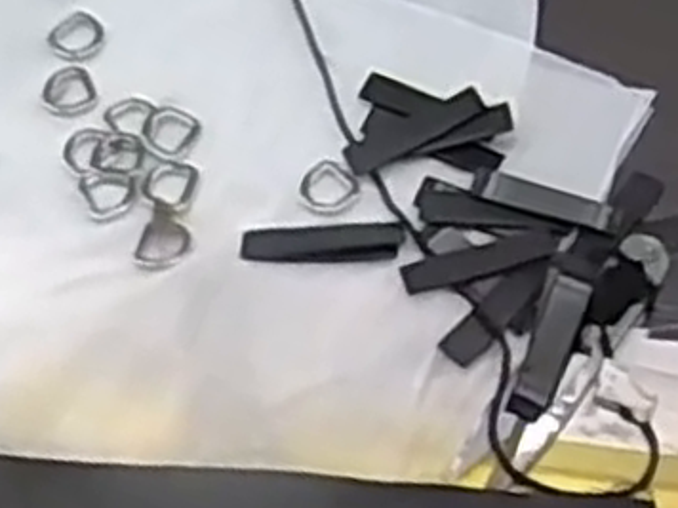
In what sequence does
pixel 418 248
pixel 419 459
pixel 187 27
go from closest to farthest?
pixel 419 459
pixel 418 248
pixel 187 27

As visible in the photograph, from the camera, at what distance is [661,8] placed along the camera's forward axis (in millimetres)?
488

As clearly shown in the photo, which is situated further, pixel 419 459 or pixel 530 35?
pixel 530 35

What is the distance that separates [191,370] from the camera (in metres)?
0.417

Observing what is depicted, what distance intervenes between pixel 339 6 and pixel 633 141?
0.389ft

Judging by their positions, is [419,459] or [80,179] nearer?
[419,459]

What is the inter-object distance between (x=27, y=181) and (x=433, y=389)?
161mm

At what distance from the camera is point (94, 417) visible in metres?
0.413

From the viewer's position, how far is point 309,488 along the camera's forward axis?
0.397m

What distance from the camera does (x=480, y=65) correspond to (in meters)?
0.474

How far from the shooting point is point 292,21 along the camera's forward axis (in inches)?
19.39

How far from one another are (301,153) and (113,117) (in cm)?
6.9

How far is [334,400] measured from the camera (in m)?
0.410

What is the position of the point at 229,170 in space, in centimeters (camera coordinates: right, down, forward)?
(-3.7, -2.9, 46.6)

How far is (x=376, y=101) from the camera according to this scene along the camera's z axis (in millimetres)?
473

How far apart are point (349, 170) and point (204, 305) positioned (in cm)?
7.3

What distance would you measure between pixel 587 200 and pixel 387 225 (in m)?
0.067

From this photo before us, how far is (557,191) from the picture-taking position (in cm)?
44.5

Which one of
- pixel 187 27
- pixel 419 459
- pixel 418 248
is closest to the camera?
pixel 419 459

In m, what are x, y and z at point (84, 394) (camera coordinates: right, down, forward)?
(-0.077, 0.043, 0.415)

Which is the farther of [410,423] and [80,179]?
[80,179]

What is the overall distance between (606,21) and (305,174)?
124 millimetres

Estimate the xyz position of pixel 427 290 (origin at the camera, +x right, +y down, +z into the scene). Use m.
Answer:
(0.029, 0.012, 0.432)
